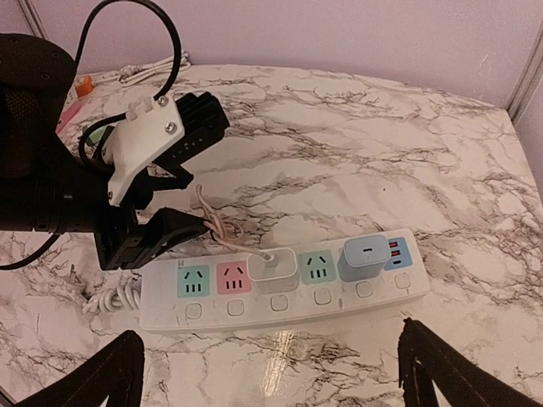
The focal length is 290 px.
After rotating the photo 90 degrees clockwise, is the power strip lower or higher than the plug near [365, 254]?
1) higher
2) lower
1
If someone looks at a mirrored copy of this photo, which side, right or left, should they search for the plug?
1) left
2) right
1
